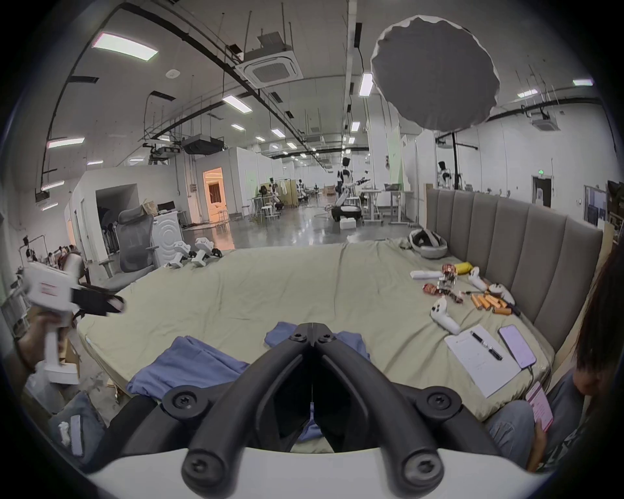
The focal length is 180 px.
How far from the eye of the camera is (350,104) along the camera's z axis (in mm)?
5532

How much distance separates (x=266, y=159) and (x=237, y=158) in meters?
1.377

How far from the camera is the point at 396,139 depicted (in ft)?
11.088

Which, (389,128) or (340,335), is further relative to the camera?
(389,128)

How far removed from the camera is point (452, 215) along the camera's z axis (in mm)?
777

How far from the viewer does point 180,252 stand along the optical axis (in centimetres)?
113.1

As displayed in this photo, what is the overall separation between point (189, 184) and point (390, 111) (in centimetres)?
817.0

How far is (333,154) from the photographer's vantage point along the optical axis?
22.502ft

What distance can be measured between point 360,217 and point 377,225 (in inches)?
22.34

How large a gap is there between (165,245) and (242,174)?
17.604 ft

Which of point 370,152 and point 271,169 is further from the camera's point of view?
point 271,169

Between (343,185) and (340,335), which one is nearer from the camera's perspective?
(340,335)

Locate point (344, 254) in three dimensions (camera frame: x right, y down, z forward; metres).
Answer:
(0.180, 0.028, 1.016)

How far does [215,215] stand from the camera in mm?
7034

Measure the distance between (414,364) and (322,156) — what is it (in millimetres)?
7772

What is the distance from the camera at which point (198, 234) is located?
5.096 metres

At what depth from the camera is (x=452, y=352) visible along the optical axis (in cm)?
32.0

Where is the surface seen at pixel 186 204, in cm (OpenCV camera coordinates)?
(-523.4, -188.8, 639.1)

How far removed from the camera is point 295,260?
1.020m

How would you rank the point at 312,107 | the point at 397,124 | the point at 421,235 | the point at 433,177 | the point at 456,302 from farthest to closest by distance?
the point at 312,107, the point at 397,124, the point at 433,177, the point at 421,235, the point at 456,302

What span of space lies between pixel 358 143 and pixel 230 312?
315.39 inches

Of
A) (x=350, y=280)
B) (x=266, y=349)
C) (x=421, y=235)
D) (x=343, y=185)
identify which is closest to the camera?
(x=266, y=349)

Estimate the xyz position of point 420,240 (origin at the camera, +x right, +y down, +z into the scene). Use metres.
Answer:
(0.630, -0.054, 0.953)
